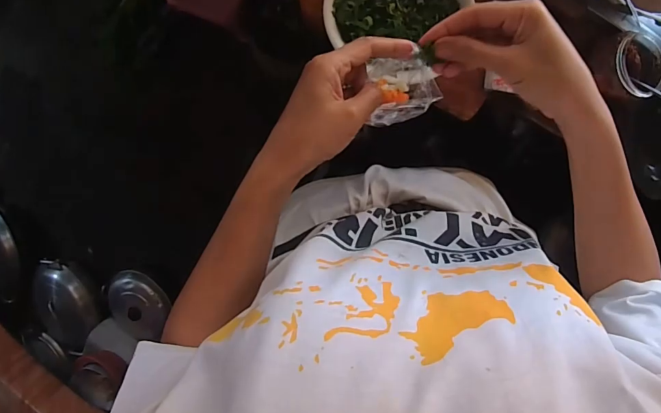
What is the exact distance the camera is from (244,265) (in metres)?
0.31

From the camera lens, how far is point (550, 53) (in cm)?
24.2

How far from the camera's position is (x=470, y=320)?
21.3 centimetres

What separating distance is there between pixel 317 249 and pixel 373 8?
0.26 m

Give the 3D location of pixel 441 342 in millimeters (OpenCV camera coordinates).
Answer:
(54, 71, 204)

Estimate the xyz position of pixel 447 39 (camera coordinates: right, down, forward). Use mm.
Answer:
(82, -119, 276)

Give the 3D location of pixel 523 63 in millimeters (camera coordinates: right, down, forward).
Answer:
(130, -95, 251)

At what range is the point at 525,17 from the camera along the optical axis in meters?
0.24

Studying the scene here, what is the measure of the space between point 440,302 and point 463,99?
0.30 metres

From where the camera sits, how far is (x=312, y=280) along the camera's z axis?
246mm

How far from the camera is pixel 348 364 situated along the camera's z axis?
195 millimetres

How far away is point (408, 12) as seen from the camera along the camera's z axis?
409 mm

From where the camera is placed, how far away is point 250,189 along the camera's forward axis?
0.31 meters

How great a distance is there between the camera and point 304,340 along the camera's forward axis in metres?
0.21
